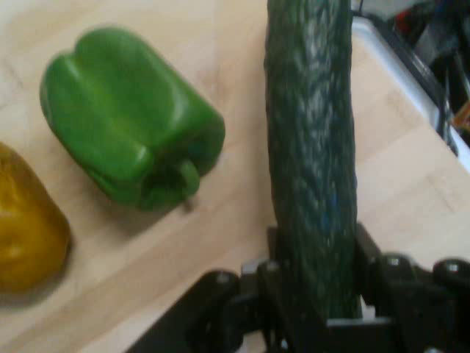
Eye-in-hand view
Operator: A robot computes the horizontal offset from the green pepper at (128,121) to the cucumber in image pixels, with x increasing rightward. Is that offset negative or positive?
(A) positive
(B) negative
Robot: A
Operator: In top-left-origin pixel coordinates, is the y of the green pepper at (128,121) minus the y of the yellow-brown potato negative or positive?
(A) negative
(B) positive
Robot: A
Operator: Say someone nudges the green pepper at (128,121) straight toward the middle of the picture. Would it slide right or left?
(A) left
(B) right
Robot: B
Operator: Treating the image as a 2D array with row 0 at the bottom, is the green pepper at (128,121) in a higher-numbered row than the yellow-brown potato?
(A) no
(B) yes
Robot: B
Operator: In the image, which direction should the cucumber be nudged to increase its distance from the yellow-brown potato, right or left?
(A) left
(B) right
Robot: B
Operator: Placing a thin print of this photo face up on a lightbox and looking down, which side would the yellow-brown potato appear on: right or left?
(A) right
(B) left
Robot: B
